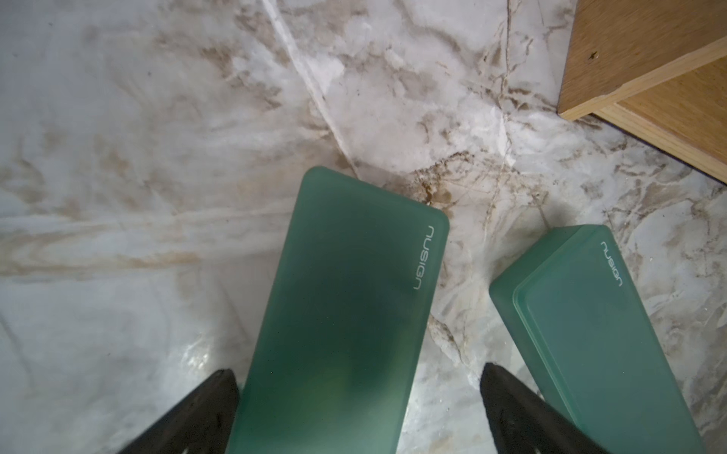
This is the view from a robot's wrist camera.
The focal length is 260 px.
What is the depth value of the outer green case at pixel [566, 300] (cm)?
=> 13.4 centimeters
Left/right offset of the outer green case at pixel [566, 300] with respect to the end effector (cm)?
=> right: 10.9 centimeters
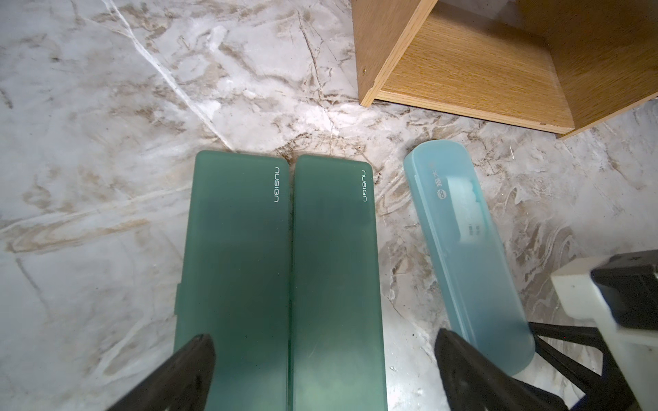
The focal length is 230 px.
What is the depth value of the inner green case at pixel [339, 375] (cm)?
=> 15.8 centimeters
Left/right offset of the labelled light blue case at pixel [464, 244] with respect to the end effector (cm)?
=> right: 13.3 centimeters
